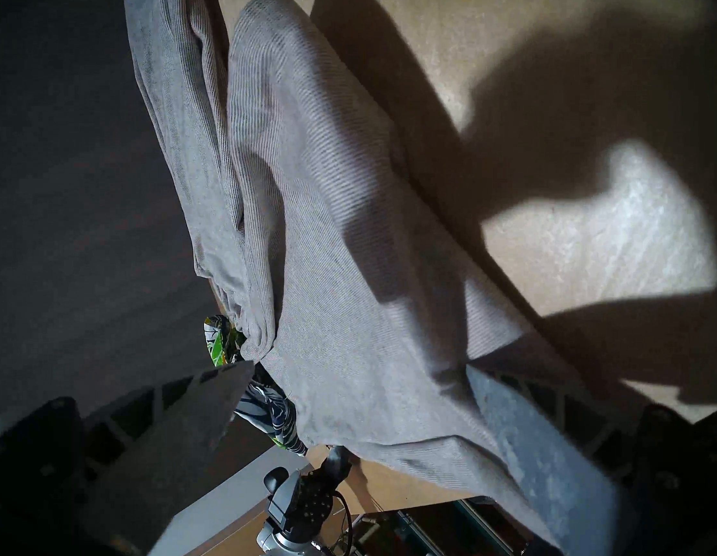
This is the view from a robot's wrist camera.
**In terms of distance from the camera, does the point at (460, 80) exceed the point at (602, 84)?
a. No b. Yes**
b. Yes

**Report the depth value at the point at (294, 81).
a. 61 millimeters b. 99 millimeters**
b. 99 millimeters

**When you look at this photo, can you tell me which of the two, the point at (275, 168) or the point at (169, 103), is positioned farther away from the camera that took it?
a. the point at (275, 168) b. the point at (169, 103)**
b. the point at (169, 103)

